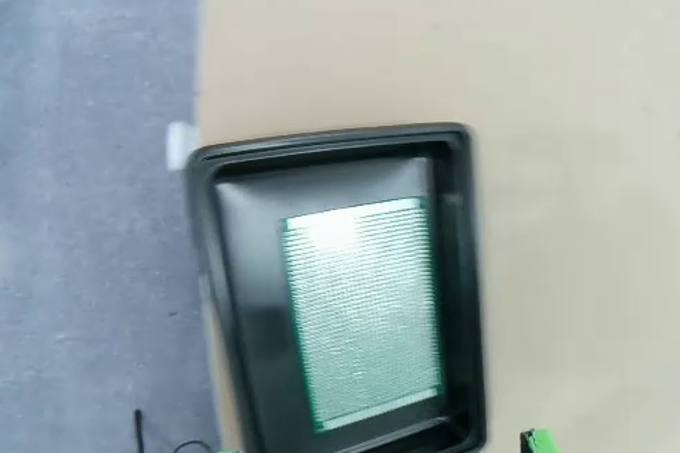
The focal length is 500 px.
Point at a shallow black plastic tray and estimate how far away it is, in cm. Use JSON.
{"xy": [249, 185], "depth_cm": 22.8}
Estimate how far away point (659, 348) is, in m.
0.40
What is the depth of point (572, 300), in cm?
33.7
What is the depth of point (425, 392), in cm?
29.4
